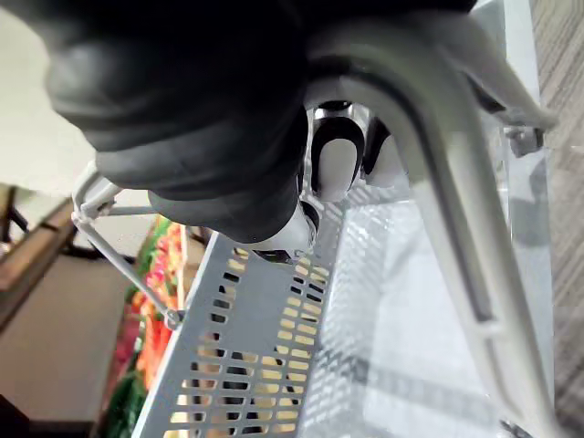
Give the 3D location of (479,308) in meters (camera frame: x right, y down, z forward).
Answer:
(0.056, 0.023, 0.078)

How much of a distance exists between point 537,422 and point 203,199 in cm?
14.2

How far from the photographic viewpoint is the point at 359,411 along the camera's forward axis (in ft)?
0.966

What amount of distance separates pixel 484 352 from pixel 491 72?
0.084 meters

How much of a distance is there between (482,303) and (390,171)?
0.055 metres

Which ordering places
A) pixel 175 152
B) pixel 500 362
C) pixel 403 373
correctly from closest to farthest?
pixel 175 152 < pixel 500 362 < pixel 403 373

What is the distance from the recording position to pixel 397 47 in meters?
0.061

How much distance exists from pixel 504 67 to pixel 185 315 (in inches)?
9.54

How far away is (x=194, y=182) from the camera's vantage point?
67 mm

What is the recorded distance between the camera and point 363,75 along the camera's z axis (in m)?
0.065

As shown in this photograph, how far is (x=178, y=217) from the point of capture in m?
0.083

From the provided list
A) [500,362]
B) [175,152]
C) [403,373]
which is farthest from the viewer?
[403,373]

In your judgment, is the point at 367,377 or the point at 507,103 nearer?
the point at 507,103

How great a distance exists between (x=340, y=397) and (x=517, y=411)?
24.7 cm

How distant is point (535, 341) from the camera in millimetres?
83

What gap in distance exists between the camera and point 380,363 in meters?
0.301

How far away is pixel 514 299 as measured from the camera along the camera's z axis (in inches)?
2.92

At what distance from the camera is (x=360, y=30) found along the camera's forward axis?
0.059 metres

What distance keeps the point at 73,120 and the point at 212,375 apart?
0.258 m

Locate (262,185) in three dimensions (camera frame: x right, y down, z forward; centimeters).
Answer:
(-0.6, -1.2, 7.2)

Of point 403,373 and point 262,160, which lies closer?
point 262,160

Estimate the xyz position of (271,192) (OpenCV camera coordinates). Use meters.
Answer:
(-0.004, -0.010, 0.075)
